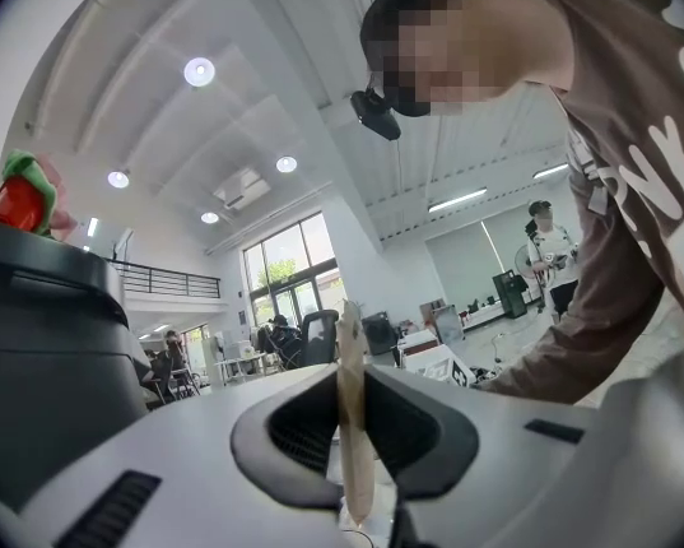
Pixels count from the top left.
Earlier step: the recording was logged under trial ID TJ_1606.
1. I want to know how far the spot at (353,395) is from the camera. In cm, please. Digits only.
9
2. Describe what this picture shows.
A gripper holds a thin, pale tan object upright in a bright, high-ceilinged workspace, while a person in a brown top leans in from the right and other people are in the background.
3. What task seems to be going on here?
Gripping a thin object
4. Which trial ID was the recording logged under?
The recording was logged under trial ID TJ_1606.
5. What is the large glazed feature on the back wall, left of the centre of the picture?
It is a tall window with dark frames.
